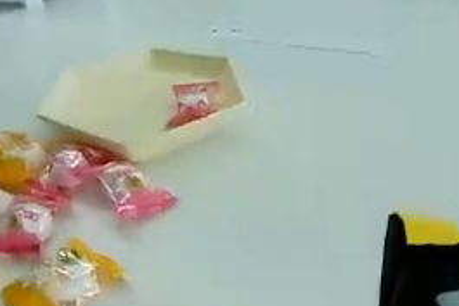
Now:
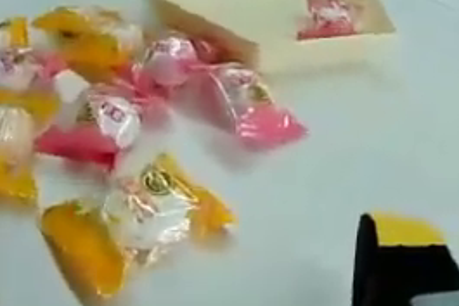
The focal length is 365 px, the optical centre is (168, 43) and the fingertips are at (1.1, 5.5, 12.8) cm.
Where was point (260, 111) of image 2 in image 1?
[136, 194]
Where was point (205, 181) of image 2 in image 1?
[105, 251]
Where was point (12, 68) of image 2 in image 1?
out of view
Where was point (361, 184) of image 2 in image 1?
[226, 231]
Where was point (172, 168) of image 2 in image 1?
[79, 246]
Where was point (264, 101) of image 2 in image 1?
[138, 186]
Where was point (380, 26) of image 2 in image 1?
[233, 99]
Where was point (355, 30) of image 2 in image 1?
[213, 108]
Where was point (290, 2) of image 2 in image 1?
[162, 92]
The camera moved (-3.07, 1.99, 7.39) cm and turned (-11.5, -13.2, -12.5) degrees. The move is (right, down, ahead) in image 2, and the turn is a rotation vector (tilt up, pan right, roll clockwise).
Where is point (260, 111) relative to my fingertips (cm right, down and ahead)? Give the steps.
Match in image 1: (136, 194)
Lens distortion: too large to triangulate
Depth: about 18.3 cm
Right of the camera: about 4.8 cm
Down from the camera: about 3.6 cm
Offset = (right, down, depth) - fingertips = (4.8, 3.6, 18.3) - (1.1, 5.5, 12.8) = (3.7, -1.9, 5.5) cm
Between the fingers? no
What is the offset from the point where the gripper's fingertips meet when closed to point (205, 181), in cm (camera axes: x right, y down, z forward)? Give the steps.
Match in image 1: (105, 251)
Lens distortion: too large to triangulate
Depth: about 16.1 cm
Right of the camera: about 1.7 cm
Down from the camera: about 6.5 cm
Offset = (right, down, depth) - fingertips = (1.7, 6.5, 16.1) - (1.1, 5.5, 12.8) = (0.6, 1.0, 3.3) cm
Between the fingers? no
